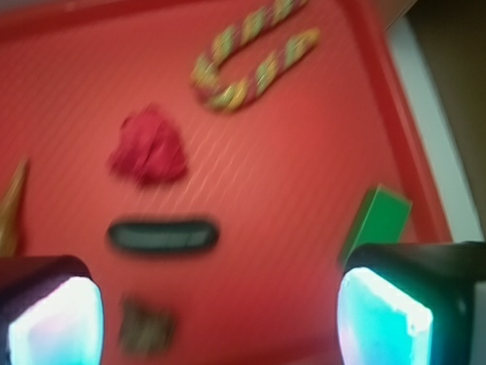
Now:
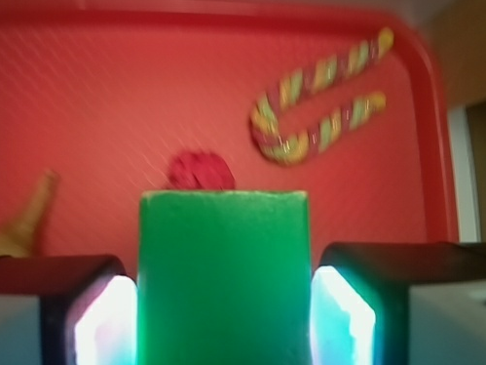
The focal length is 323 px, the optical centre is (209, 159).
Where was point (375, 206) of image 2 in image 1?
[327, 133]
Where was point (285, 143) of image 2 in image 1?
[225, 93]
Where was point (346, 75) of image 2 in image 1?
[273, 21]
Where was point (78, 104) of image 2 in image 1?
[45, 98]
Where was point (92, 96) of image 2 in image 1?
[54, 88]
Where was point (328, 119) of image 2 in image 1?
[264, 63]
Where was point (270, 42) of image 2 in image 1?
[200, 9]
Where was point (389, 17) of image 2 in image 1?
out of view
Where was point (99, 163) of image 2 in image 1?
[69, 141]
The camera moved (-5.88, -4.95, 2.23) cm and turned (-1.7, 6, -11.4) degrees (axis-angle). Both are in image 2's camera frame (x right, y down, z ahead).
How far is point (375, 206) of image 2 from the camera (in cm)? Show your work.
Same point in image 1: (327, 133)
Lens distortion: small
Without the rotation = (327, 133) rotated by (1.7, -6, 11.4) degrees = (294, 144)
Shift in x = 294 − 375 = -81 px
Pixels from centre = 294 − 209 = 85 px
Depth = (focal length × move right − pixels from centre × move ahead) / shift = (323 × (-5.88) − 85 × 2.23) / (-81) = (-1899.24 − 189.55) / (-81) = -2088.79 / (-81) = 25.8 cm
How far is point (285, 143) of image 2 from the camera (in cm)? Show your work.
Same point in image 1: (225, 93)
Lens distortion: small
Without the rotation = (225, 93) rotated by (1.7, -6, 11.4) degrees = (205, 84)
Shift in x = 205 − 285 = -80 px
Pixels from centre = 205 − 209 = -4 px
Depth = (focal length × move right − pixels from centre × move ahead) / shift = (323 × (-5.88) − (-4) × 2.23) / (-80) = (-1899.24 − (-8.92)) / (-80) = -1890.32 / (-80) = 23.6 cm
